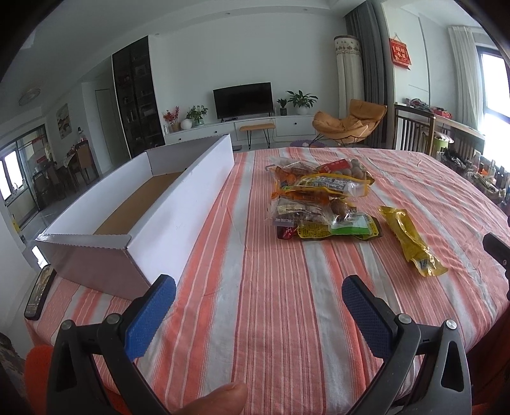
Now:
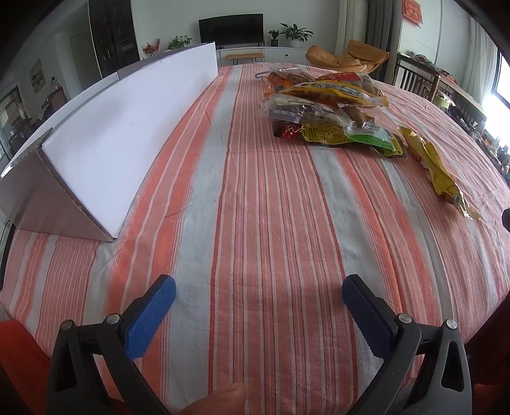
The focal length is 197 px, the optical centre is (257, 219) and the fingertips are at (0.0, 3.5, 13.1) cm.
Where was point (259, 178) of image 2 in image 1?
[266, 271]
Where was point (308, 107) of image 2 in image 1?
[301, 213]
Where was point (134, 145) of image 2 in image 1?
[179, 243]
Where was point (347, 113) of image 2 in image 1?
[333, 209]
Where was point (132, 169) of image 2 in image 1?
[178, 260]
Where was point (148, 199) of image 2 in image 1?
[190, 282]
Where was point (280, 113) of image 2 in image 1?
[280, 221]
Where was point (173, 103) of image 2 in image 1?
[202, 204]
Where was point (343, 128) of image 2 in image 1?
[328, 225]
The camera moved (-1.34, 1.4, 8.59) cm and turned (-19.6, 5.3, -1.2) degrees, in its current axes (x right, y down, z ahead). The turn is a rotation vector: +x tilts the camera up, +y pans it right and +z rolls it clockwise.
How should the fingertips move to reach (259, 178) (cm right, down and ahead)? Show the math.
In image 1: (266, 271)
Lens distortion: too large to triangulate
Depth by eye: about 16.1 cm
Right of the camera = (x - centre x) * depth / focal length = (259 - 257) * 16.1 / 197 = 0.2 cm
Down from the camera = (y - centre y) * depth / focal length = (178 - 219) * 16.1 / 197 = -3.4 cm
Offset = (right, down, depth) - fingertips = (0.2, -3.4, 16.1) - (0.0, 3.5, 13.1) = (0.2, -6.9, 3.0) cm
Between the fingers? no
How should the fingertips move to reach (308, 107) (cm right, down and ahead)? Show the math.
In image 1: (301, 213)
Lens distortion: too large to triangulate
Depth by eye: about 17.4 cm
Right of the camera: about 5.2 cm
Down from the camera: about -11.5 cm
Offset = (right, down, depth) - fingertips = (5.2, -11.5, 17.4) - (0.0, 3.5, 13.1) = (5.2, -15.0, 4.3) cm
Between the fingers? no
